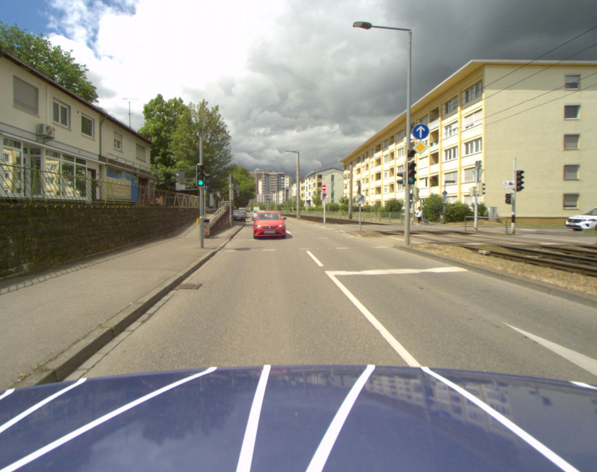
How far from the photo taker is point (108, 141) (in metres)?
20.1

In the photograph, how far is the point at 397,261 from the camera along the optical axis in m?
10.0

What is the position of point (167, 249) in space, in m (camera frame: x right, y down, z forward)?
(-5.18, 0.53, 11.60)

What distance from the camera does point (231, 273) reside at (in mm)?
8103

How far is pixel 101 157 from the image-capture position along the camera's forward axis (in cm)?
1929

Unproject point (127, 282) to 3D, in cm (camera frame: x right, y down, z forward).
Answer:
(-374, 101, 641)

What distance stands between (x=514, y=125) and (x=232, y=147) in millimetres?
25530

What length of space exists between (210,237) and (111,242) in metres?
6.39

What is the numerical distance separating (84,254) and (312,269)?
21.8ft

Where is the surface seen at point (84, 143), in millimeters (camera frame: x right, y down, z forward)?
(-13164, -5672, 17208)

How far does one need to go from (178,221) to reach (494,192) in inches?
1071

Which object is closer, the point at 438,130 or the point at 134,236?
the point at 134,236

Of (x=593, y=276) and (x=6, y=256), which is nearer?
(x=6, y=256)

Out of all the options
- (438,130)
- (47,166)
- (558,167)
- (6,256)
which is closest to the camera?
(6,256)

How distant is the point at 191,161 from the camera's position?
26.7 meters

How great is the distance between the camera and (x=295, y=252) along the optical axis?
12.0m

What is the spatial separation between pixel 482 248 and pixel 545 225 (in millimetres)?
20867

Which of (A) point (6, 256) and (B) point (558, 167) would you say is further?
(B) point (558, 167)

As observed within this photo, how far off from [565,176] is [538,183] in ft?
8.15

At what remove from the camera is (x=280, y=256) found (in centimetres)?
1095

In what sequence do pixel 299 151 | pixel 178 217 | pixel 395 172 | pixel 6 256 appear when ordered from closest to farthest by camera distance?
1. pixel 6 256
2. pixel 178 217
3. pixel 299 151
4. pixel 395 172

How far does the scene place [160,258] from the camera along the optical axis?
31.6 feet

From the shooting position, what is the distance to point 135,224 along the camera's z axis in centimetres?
1224
